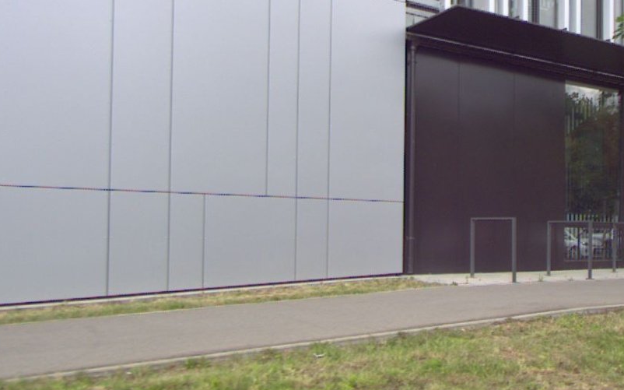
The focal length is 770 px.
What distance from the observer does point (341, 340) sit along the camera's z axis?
20.2 ft

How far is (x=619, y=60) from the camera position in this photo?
12.8 metres

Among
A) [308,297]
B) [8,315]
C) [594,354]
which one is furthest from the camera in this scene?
[308,297]

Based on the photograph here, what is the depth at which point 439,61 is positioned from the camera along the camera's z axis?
38.2 feet

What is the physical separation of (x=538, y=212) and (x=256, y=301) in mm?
6261

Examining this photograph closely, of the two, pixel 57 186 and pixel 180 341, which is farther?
pixel 57 186

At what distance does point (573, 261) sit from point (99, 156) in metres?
8.16

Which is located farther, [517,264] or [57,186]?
[517,264]

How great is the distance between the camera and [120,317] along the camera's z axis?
24.9ft

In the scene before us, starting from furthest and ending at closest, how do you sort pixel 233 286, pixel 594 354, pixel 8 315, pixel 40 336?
1. pixel 233 286
2. pixel 8 315
3. pixel 40 336
4. pixel 594 354

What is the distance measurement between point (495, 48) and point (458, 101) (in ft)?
3.58

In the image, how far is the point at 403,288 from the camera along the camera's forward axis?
9.08 m

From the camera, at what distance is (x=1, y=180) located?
8.56 m

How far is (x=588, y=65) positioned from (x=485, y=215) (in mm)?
3479

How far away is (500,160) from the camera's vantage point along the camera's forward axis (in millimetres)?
12239

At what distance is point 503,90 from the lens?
12.2 meters

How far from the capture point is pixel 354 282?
32.3ft

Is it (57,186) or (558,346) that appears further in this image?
(57,186)

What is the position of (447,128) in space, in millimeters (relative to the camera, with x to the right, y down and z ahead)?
(2123, -988, 11726)

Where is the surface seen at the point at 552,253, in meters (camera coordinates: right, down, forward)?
(4.19, 0.97, 12.86)

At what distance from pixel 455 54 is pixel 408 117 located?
1347mm

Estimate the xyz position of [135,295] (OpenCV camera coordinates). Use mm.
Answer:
(-1949, 1098, 9062)

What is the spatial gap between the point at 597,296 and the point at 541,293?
2.04ft
